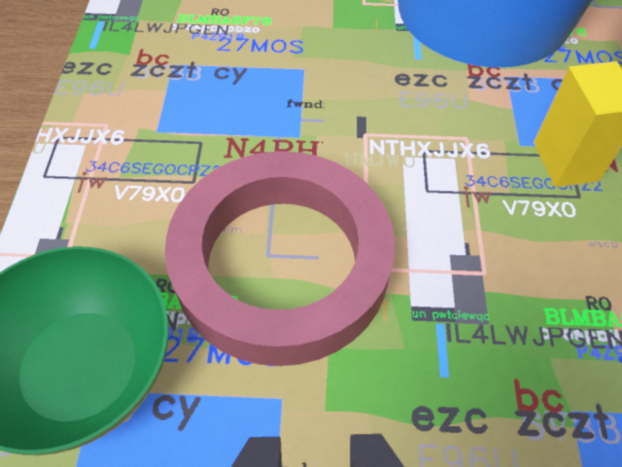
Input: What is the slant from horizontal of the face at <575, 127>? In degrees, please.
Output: 90
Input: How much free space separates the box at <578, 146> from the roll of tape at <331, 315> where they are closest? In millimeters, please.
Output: 105
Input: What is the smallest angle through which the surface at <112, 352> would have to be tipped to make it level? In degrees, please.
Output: 0
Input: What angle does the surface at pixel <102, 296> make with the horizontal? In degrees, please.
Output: 44
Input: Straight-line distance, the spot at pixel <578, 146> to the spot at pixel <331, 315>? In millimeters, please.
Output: 158
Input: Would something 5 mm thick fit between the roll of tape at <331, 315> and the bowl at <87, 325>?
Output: Yep.
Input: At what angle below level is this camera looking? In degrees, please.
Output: 57
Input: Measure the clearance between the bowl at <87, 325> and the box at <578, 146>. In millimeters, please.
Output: 221
